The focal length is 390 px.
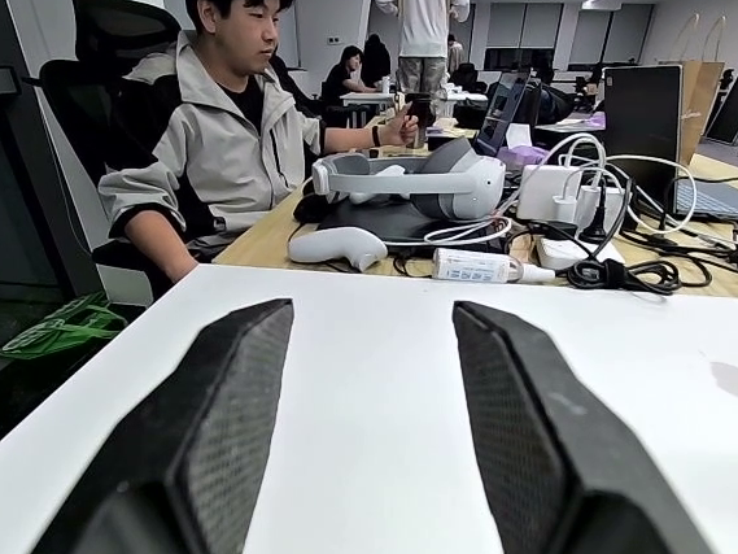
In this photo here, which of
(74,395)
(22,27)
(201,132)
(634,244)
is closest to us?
(74,395)

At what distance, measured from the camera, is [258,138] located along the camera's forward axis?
96.0 cm

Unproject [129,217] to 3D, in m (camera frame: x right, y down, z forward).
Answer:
(-0.475, -0.116, 0.799)

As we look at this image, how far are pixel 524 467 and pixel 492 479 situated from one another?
1.4 cm

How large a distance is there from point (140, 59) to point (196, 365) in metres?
1.164

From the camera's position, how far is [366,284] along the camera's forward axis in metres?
0.483

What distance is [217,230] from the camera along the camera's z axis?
0.932m

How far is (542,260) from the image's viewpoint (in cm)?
52.2

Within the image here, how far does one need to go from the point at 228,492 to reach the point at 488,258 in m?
0.452

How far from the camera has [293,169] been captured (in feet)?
3.492

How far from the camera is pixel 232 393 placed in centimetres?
6.3

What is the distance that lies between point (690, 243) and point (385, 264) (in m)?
0.482

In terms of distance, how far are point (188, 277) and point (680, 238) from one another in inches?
29.09

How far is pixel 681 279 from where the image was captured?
505mm

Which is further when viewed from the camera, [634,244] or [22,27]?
[22,27]

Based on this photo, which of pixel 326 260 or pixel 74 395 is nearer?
pixel 74 395

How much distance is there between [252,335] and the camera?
7.4 cm

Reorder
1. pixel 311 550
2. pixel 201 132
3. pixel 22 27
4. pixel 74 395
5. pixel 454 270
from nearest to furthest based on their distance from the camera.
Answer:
pixel 311 550 < pixel 74 395 < pixel 454 270 < pixel 201 132 < pixel 22 27

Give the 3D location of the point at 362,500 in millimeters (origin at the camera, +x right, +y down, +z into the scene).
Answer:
(-4, 135, 230)

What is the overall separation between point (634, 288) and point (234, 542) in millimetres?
515

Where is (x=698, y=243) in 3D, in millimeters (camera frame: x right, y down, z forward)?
(513, -52, 609)

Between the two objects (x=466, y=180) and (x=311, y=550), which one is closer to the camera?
(x=311, y=550)

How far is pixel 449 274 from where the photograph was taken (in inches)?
18.83
